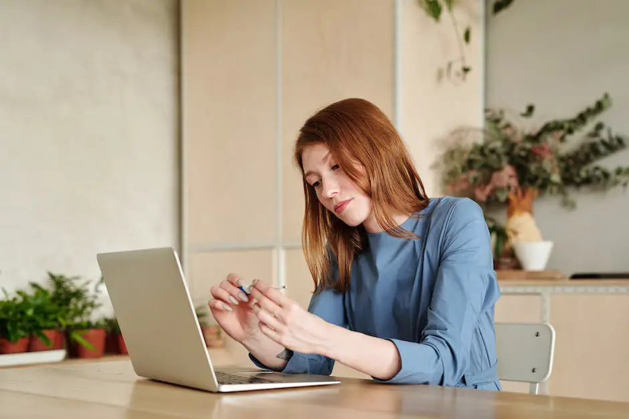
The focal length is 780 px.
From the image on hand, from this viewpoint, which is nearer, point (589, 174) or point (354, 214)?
point (354, 214)

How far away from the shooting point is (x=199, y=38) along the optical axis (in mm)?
4238

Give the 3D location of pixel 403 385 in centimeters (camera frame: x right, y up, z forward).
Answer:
(16, -32, 143)

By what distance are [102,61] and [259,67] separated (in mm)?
815

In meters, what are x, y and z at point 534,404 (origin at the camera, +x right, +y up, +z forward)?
(0.32, -0.29, 1.13)

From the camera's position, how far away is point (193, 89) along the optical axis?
14.0ft

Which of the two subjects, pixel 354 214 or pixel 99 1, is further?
pixel 99 1

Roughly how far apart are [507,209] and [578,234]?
341mm

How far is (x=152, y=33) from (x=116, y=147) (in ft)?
2.25

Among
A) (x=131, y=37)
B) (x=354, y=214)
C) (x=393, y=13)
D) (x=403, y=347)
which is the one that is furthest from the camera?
(x=131, y=37)

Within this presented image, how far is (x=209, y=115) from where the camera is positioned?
4188 millimetres

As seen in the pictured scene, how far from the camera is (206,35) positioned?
421 centimetres

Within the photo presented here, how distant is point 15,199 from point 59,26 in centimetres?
89

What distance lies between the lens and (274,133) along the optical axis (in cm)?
389

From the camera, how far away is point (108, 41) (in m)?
4.04

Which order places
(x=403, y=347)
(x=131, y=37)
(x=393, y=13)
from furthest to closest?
(x=131, y=37), (x=393, y=13), (x=403, y=347)

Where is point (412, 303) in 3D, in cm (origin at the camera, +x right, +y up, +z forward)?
(22, -22, 177)

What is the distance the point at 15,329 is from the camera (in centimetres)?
314

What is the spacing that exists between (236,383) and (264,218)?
2567mm

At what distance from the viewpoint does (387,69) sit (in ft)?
11.3

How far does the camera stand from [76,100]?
388cm

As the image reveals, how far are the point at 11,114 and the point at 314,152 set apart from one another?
2.34 metres
